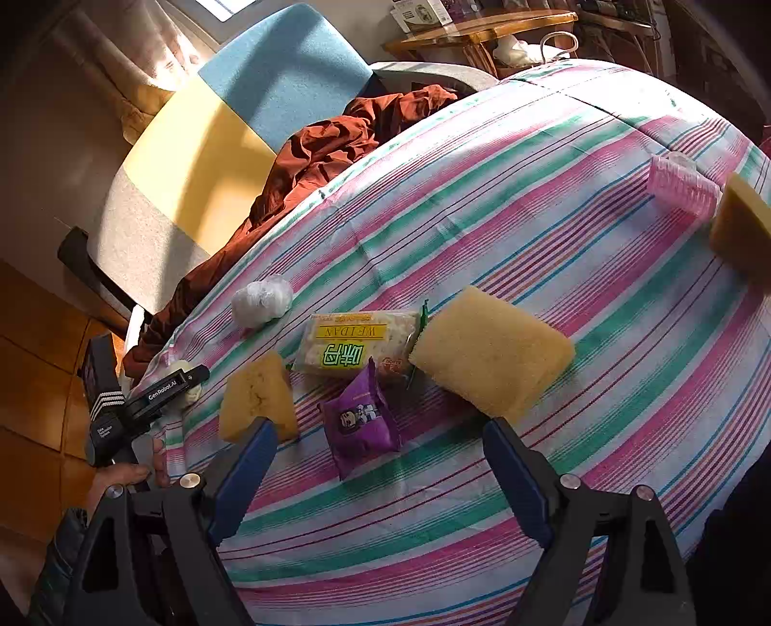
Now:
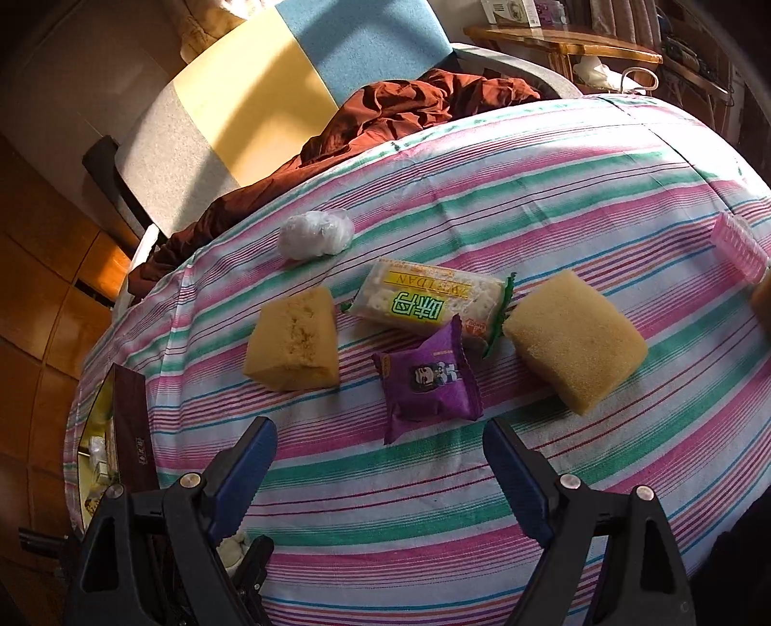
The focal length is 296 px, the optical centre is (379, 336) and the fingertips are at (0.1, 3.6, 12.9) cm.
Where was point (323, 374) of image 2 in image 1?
[282, 429]
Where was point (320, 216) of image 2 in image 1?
[259, 286]
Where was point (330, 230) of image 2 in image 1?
[269, 298]
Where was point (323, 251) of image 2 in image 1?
[269, 317]
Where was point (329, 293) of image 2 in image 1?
[279, 356]
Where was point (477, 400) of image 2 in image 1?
[396, 434]
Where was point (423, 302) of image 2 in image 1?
[347, 350]
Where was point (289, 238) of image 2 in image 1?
[239, 311]
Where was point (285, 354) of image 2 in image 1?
[248, 417]
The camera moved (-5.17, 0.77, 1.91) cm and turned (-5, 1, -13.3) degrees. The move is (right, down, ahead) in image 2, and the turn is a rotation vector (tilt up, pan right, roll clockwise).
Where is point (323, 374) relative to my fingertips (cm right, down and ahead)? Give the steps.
Same point in image 1: (282, 429)
Lens distortion: too large to triangulate
Depth by eye: about 18.8 cm
Right of the camera = (x - centre x) * depth / focal length = (323 - 379) * 18.8 / 296 = -3.6 cm
Down from the camera = (y - centre y) * depth / focal length = (374 - 336) * 18.8 / 296 = 2.4 cm
From the fingertips = (right, down, depth) - fingertips = (-3.6, 2.4, 18.8) - (0.1, 3.6, 12.9) = (-3.7, -1.2, 5.9) cm
Between the fingers? no
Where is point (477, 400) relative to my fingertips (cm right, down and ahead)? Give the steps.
Same point in image 1: (396, 434)
Lens distortion: small
Without the rotation = (396, 434) rotated by (5, -1, 13.3) degrees = (371, 407)
Parallax in x = 371 - 477 = -106 px
Pixels from centre = 371 - 379 = -8 px
Depth = (focal length * move right - pixels from centre * move ahead) / parallax = (296 * (-5.17) - (-8) * 1.91) / (-106) = (-1530.32 - (-15.28)) / (-106) = -1515.04 / (-106) = 14.3 cm
Right of the camera: about 5.0 cm
Down from the camera: about 3.3 cm
From the fingertips = (right, down, depth) - fingertips = (5.0, 3.3, 14.3) - (0.1, 3.6, 12.9) = (4.9, -0.3, 1.4) cm
Between the fingers? maybe
